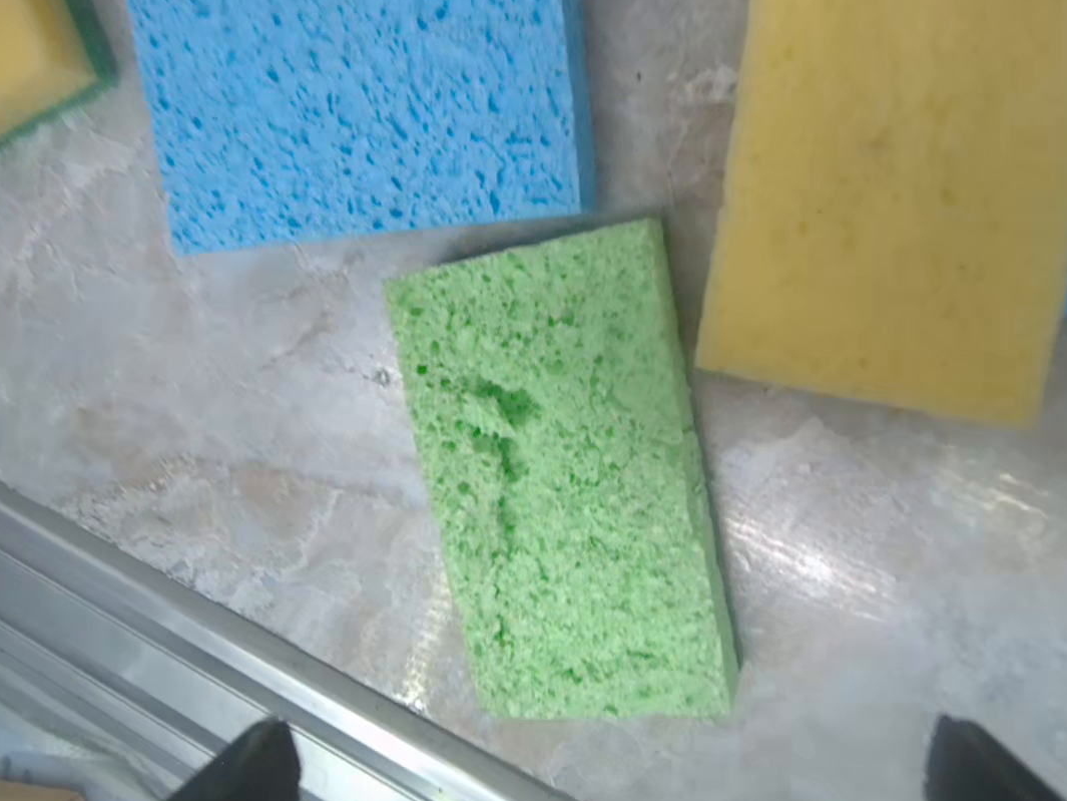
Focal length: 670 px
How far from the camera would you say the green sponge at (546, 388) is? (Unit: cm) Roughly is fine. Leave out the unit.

17

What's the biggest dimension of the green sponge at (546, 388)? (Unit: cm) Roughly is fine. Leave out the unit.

12

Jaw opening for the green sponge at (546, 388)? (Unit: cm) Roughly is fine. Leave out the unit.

7

